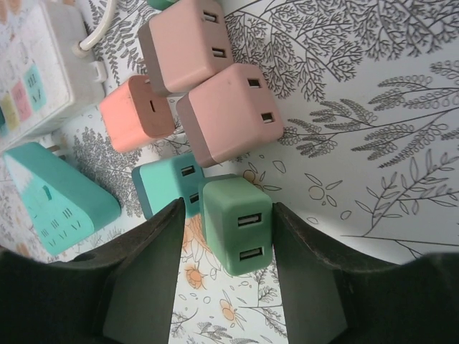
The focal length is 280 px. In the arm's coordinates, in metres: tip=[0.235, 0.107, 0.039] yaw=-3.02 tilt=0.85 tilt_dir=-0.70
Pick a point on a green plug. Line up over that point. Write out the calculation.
Green plug: pixel (237, 224)
Spot straight below the gripper: (227, 207)
Error right in the image ≈ 0.016 m
Error up in the image ≈ 0.000 m
Image right, in the arm's axes = (cos(yaw), sin(yaw)) = (cos(-3.02), sin(-3.02)) = (-0.993, -0.121)
Image up, in the arm's axes = (-sin(yaw), cos(yaw)) = (0.121, -0.993)
Move = error right × image right + error up × image up = 0.016 × (-0.993, -0.121) + 0.000 × (0.121, -0.993) = (-0.016, -0.002) m
Goal = tip + move = (0.235, 0.107) + (-0.016, -0.002) = (0.219, 0.105) m
Distance to move = √((-0.016)² + (-0.002)²) = 0.016 m
Lined up to begin with (within 0.02 m)? 0.016 < 0.02, so yes
